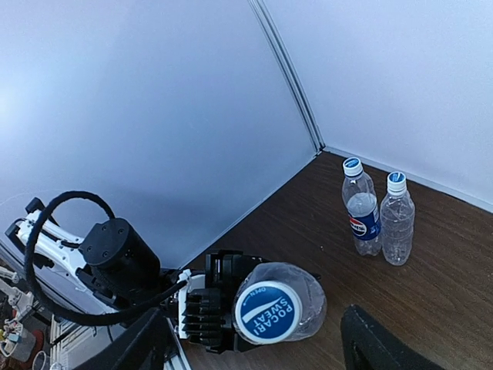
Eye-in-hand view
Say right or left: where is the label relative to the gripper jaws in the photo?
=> right
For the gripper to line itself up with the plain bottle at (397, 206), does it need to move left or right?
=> right
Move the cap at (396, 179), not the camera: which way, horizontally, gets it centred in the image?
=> left
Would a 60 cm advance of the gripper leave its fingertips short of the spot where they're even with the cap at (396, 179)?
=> nope
